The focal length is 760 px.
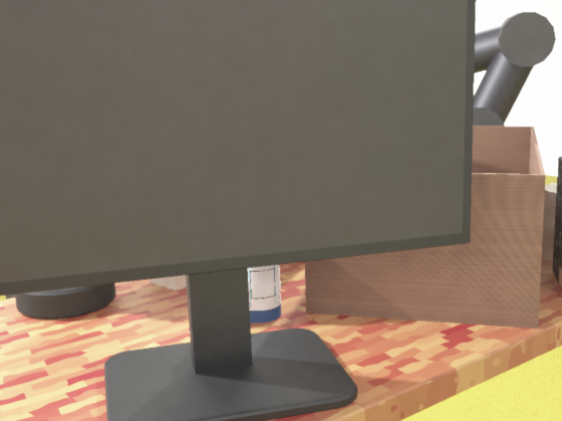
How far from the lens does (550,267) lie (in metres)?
1.01

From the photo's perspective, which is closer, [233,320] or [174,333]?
[233,320]

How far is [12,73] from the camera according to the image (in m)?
0.61

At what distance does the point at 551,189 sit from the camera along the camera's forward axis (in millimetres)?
1075

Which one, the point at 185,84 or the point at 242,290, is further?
the point at 242,290

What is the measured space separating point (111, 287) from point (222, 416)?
347mm

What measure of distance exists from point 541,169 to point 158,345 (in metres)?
0.45

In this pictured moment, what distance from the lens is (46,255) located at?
2.140 ft

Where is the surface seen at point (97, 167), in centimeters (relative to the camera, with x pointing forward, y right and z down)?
(64.6, -15.5, -3.6)

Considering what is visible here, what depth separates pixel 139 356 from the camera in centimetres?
76.4

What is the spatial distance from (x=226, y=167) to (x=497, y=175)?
0.978ft

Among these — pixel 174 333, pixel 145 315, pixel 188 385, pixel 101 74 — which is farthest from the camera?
pixel 145 315

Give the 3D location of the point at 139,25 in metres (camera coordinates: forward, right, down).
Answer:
(0.629, -0.116, -0.152)

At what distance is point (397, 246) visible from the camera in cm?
73.1

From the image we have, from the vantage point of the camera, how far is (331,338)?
81.2cm

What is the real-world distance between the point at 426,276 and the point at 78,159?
40.1 centimetres

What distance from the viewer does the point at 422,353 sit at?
2.513 feet
